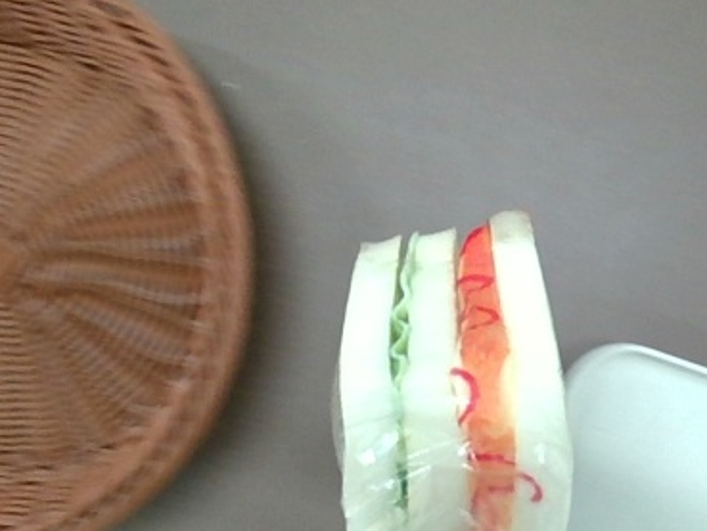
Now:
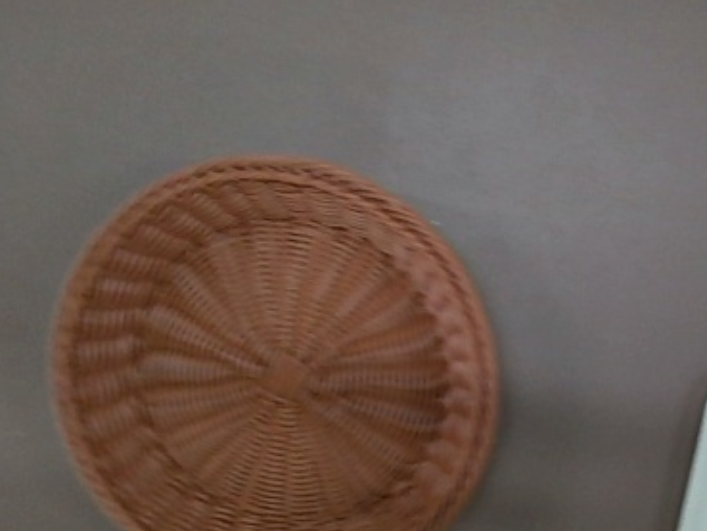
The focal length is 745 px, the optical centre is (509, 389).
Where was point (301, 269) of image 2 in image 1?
[31, 112]
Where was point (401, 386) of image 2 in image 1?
[145, 294]
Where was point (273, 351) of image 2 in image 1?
out of view
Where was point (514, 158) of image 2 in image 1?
[344, 9]
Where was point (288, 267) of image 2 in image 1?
[14, 107]
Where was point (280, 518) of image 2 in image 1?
out of view
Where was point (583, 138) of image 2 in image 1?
out of view
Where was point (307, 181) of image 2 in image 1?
out of view
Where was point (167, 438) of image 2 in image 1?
out of view
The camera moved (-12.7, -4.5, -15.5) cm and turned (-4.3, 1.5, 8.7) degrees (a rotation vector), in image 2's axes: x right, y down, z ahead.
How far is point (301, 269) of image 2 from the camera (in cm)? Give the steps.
In image 1: (31, 112)
Lens distortion: small
Without the rotation = (31, 112) rotated by (4.3, -1.5, -8.7) degrees = (-54, 123)
Disparity in x = -54 − 301 = -355 px
Pixels from centre = -54 − 509 = -563 px
Depth = (focal length × move right − pixels from centre × move ahead) / disparity = (745 × (-12.7) − (-563) × (-15.5)) / (-355) = (-9461.5 − 8726.5) / (-355) = -18188 / (-355) = 51.2 cm
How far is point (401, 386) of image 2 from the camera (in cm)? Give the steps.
In image 1: (145, 294)
Lens distortion: small
Without the rotation = (145, 294) rotated by (4.3, -1.5, -8.7) degrees = (102, 294)
Disparity in x = 102 − 401 = -299 px
Pixels from centre = 102 − 509 = -407 px
Depth = (focal length × move right − pixels from centre × move ahead) / disparity = (745 × (-12.7) − (-407) × (-15.5)) / (-299) = (-9461.5 − 6308.5) / (-299) = -15770 / (-299) = 52.7 cm
